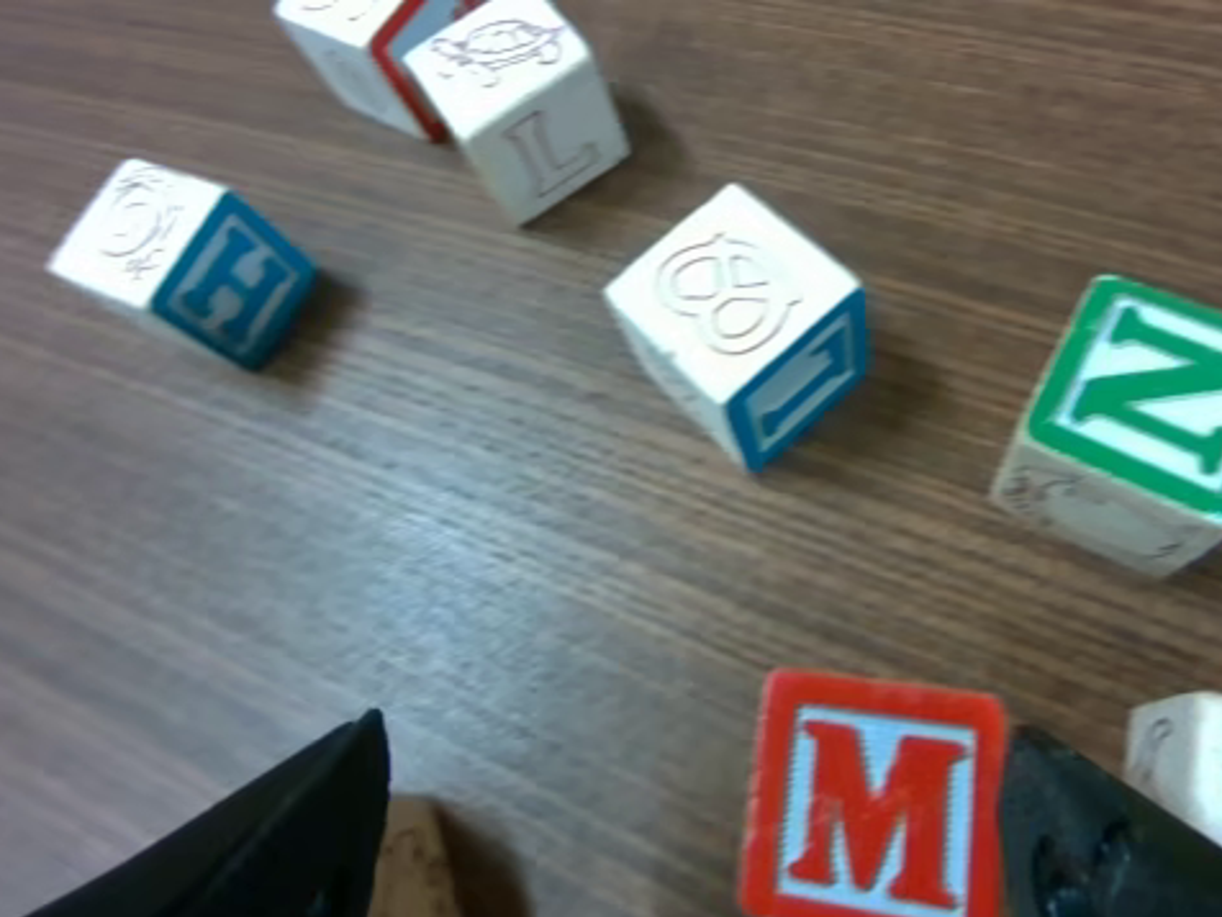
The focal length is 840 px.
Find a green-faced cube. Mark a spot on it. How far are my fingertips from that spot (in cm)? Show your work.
Where the fingertips would meet: pixel (691, 766), depth: about 9.5 cm
Green-faced cube: pixel (1159, 412), depth: about 11.2 cm
Ahead = object depth - fingertip depth = 11.2 - 9.5 = 1.7 cm
Right of the fingertips: about 6.3 cm
Down from the fingertips: about -4.1 cm
Distance = sqrt(ahead^2 + right^2 + down^2) = sqrt(1.7^2 + 6.3^2 + (-4.1)^2) = 7.7 cm
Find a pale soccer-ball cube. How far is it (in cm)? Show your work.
Position in the image: (173, 253)
Opposite edges: (158, 317), (222, 188)
Size in the image = sqrt((222 - 158)^2 + (317 - 188)^2) = 144 px
Physical size: about 2.8 cm
Depth = focal length * physical size / size in the image = 840 * 2.8 / 144 = 16.3 cm
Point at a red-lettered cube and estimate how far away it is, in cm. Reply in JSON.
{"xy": [869, 851], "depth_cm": 9.9}
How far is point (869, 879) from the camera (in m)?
0.099
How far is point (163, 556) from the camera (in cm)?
17.1
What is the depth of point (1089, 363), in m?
0.116
